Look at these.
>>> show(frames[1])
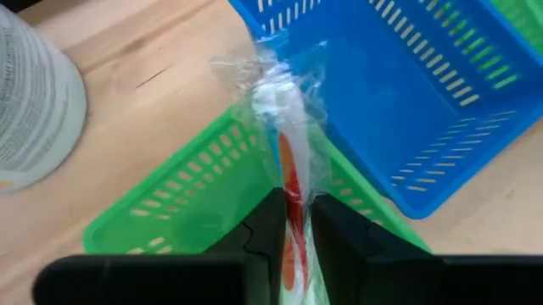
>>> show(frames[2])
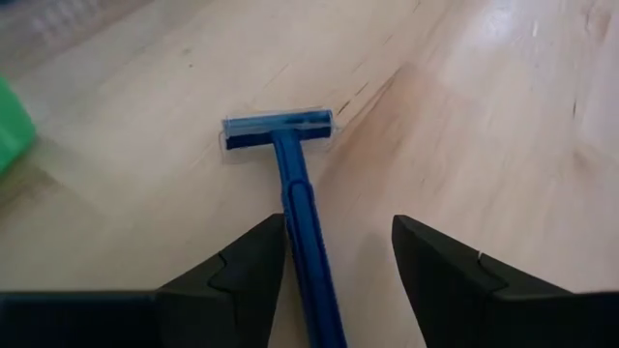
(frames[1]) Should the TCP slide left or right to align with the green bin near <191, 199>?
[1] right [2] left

[2] left

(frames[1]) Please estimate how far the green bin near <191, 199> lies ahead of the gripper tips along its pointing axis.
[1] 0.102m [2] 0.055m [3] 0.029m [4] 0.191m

[2] 0.055m

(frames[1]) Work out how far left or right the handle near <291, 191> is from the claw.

0.004m to the left

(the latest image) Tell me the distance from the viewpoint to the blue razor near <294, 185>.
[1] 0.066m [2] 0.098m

[2] 0.098m

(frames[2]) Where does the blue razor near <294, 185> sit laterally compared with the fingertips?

0.016m to the left

